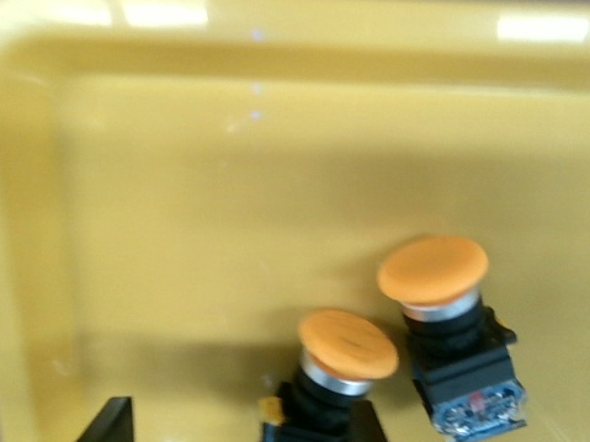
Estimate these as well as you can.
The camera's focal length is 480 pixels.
> what is distance of the point at (x=179, y=43) to the camera
(Unit: metres)
I'd estimate 0.150 metres.
> Compute the depth of the point at (x=196, y=321) in camera coordinates. (Unit: metres)
Looks like 0.199 metres.
> how far apart the point at (x=69, y=367) and the point at (x=196, y=321)
(Unit: metres)
About 0.057 metres apart.
> What is the depth value of the point at (x=69, y=367) in metres?
0.194 metres.
